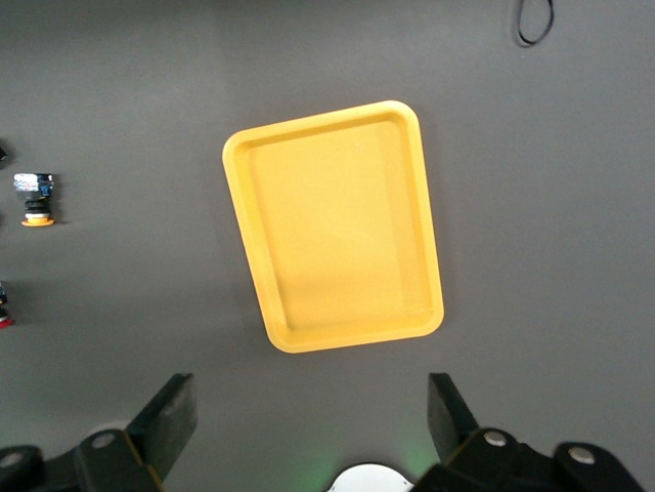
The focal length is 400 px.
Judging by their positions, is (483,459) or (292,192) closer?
(483,459)

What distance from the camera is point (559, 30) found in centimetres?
49.0

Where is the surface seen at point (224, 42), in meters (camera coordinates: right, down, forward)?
(-0.142, -0.275, 0.528)

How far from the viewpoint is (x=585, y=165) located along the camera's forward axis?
528 millimetres

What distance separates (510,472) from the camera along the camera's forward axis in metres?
0.093

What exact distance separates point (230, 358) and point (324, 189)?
12.65 inches

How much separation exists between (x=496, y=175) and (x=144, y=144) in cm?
50.3

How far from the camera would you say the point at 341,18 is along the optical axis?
50.9 centimetres

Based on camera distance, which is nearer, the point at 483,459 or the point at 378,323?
the point at 483,459

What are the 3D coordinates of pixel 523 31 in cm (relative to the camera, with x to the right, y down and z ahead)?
(24.3, -27.2, 49.4)

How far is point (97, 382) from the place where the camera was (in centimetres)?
69.0

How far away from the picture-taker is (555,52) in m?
0.497

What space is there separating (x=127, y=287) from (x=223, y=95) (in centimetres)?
34.0

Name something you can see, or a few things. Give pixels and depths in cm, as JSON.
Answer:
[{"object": "yellow tray", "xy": [336, 224], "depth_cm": 57.8}]

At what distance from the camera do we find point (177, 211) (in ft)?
1.954

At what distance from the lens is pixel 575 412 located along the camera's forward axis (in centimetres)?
62.6

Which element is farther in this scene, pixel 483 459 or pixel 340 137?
pixel 340 137

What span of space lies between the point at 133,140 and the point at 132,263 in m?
0.190
